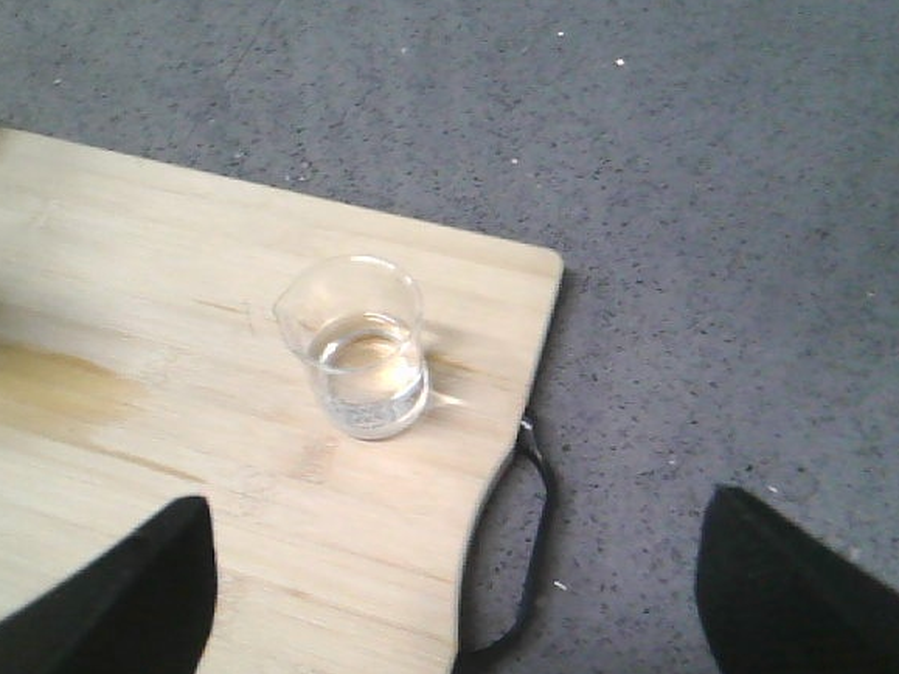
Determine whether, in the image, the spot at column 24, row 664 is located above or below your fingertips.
In the image, the spot at column 24, row 664 is below the fingertips.
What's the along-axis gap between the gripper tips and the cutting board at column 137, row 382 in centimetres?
Only counting the approach direction, the cutting board is forward of the fingertip plane by 19.0 centimetres.
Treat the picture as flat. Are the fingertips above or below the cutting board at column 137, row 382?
The fingertips appear below the cutting board at column 137, row 382 in the picture.
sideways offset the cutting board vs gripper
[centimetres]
To be in line with the cutting board, the fingertips should slide 13.3 centimetres to the left.
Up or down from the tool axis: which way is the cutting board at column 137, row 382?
In the gripper's own frame, pointing straight at the cutting board at column 137, row 382 requires the gripper to move down.
